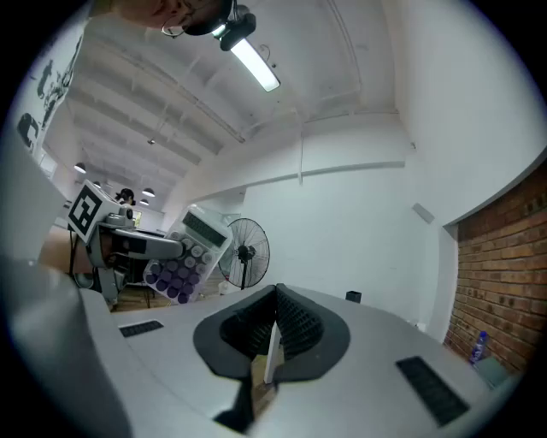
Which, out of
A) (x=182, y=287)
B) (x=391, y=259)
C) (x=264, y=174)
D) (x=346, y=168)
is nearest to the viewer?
(x=182, y=287)

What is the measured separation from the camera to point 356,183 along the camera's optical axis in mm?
1407

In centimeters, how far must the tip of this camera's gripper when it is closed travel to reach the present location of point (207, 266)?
12.4

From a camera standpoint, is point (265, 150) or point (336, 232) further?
point (265, 150)

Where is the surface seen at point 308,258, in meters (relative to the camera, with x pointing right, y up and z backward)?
(0.406, -0.475, -1.478)

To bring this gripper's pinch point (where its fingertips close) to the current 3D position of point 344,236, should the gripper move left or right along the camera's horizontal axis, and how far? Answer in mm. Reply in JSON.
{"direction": "right", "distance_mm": 775}

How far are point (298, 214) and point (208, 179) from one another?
330.8cm

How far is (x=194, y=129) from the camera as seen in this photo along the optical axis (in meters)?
3.02

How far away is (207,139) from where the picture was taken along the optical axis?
135.52 inches

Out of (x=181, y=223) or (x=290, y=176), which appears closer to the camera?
(x=181, y=223)

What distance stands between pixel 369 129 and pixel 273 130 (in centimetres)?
194.0

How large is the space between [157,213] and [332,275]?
8203mm

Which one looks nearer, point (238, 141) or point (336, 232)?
point (336, 232)

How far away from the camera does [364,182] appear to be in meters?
1.36

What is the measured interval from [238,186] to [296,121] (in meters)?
1.79

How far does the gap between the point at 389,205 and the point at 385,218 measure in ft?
0.51

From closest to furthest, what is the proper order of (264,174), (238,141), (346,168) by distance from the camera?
1. (346,168)
2. (264,174)
3. (238,141)

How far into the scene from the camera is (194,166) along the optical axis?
4.73 meters

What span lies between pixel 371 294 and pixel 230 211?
9.998ft

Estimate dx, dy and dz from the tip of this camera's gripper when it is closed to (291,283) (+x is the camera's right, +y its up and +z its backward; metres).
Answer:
(0.207, -0.747, -1.392)

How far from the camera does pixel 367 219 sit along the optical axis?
124.3 centimetres

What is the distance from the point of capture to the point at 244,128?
9.270 ft

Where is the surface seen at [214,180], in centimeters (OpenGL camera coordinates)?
(-172.2, 110.2, -339.9)

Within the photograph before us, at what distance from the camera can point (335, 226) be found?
1418 millimetres

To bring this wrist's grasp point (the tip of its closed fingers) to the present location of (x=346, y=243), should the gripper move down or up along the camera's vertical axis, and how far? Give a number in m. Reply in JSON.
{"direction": "down", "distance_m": 0.214}

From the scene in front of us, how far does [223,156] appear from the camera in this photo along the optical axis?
3.57 m

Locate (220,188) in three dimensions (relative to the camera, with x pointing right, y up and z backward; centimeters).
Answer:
(-133.2, 74.9, -302.4)
